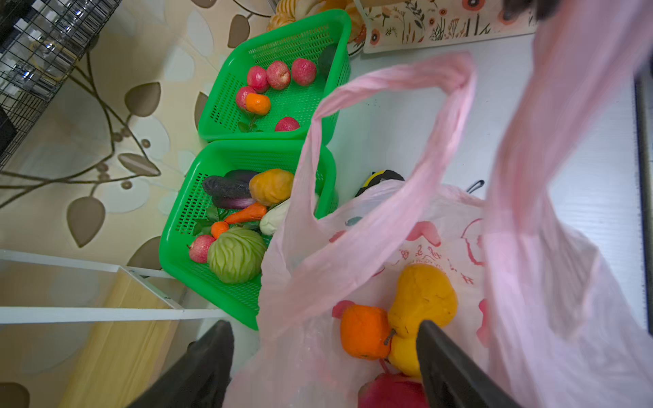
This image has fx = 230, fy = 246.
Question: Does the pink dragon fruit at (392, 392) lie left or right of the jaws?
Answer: right

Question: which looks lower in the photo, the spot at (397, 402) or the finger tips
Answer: the spot at (397, 402)

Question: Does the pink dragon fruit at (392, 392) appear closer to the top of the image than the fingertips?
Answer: no

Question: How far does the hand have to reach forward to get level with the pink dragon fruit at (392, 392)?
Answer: 6.4 cm

